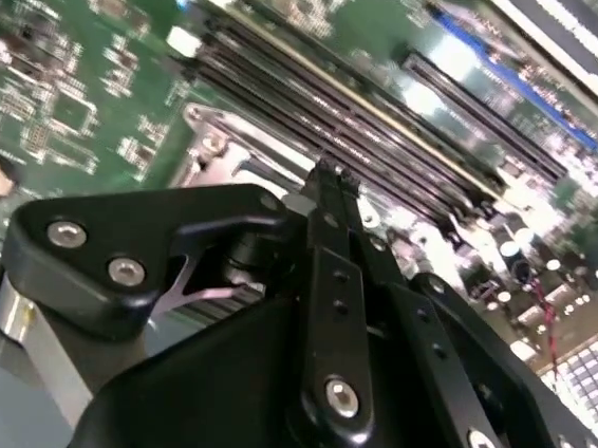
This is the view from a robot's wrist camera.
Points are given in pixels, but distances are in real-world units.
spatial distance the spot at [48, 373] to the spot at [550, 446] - 9.0 centimetres
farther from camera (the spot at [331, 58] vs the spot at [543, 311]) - the spot at [543, 311]
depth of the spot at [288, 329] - 8.1 centimetres
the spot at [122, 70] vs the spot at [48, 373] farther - the spot at [122, 70]
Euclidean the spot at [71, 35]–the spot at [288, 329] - 15.1 centimetres
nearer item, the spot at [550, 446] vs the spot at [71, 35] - the spot at [550, 446]
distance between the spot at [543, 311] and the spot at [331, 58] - 17.0 centimetres
